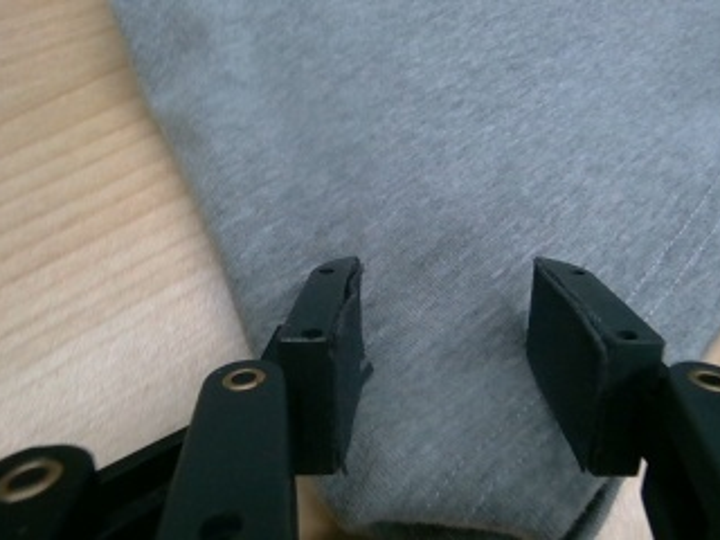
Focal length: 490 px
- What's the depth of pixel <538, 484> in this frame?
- 82 millimetres.
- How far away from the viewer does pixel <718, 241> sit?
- It's 114 millimetres away.
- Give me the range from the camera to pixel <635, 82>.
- 154 millimetres, roughly.
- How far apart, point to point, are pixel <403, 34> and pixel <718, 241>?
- It comes to 105 millimetres.
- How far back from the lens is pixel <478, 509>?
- Close to 81 millimetres.
